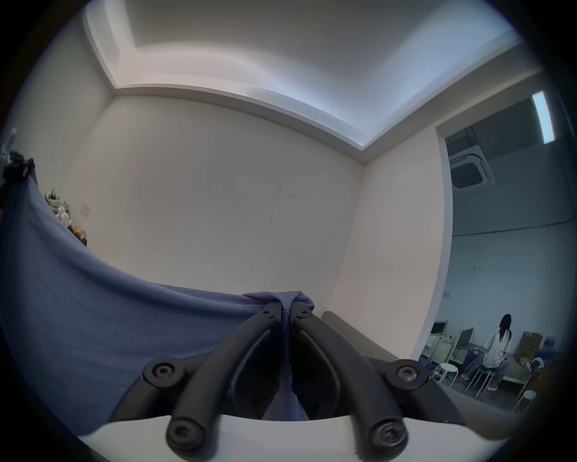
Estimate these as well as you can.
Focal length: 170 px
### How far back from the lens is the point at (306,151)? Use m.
1.36

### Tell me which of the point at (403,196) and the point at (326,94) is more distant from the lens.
point at (326,94)

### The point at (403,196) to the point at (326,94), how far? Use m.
1.17

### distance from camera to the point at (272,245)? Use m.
1.23

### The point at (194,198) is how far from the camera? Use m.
1.13

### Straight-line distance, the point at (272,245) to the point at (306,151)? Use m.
0.85

